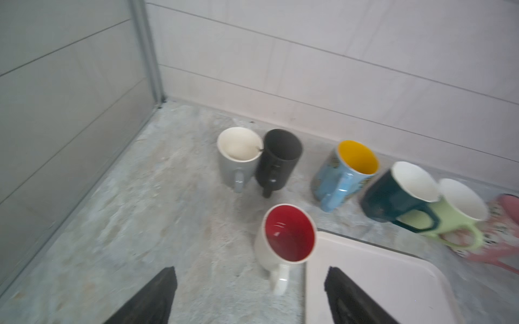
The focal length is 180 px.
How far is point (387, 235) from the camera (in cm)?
38.7
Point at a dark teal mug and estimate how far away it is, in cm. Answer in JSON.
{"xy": [402, 191], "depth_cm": 31.3}
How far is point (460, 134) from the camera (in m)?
0.482
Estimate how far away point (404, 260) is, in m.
0.355
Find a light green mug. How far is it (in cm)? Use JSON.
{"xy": [463, 216], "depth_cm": 31.4}
